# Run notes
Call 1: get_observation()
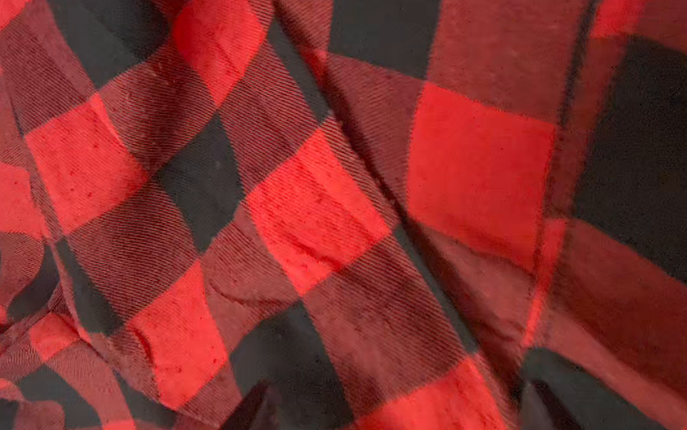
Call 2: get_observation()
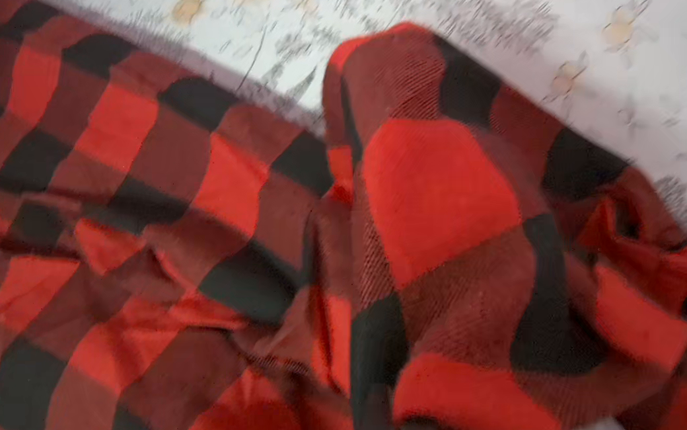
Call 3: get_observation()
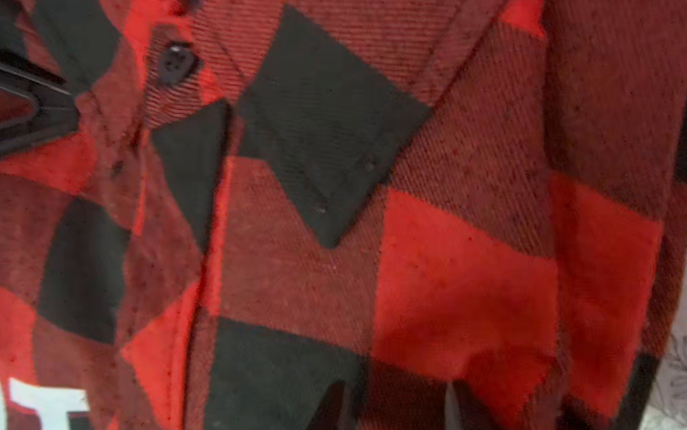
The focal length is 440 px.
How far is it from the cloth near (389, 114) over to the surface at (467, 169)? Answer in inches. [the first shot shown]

1.0 in.

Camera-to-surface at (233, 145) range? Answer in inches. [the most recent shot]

4.2 in.

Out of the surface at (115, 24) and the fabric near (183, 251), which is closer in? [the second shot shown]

The fabric near (183, 251).

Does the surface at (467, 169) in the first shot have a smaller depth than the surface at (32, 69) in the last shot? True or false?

True.

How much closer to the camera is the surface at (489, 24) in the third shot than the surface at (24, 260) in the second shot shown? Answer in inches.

7.5 in.

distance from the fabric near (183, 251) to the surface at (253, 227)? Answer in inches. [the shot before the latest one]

1.3 in.

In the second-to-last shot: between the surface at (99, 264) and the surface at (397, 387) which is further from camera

The surface at (99, 264).

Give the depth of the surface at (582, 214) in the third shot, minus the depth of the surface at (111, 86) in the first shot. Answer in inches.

-2.8 in.

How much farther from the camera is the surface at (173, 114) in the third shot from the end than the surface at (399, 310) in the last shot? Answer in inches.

2.4 in.

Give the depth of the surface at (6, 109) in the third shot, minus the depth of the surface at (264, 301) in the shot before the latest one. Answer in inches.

-1.7 in.

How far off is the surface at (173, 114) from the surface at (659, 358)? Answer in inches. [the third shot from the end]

6.1 in.

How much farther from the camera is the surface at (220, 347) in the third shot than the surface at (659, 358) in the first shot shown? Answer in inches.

0.9 in.

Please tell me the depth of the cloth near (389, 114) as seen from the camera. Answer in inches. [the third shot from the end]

4.7 in.

